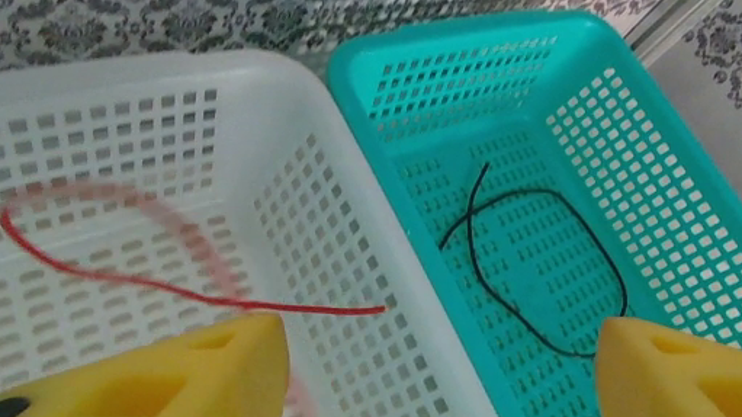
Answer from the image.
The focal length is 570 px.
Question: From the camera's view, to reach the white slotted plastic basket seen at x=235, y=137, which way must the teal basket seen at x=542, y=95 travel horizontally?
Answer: left

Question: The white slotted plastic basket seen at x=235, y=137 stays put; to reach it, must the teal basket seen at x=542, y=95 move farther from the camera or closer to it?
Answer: closer

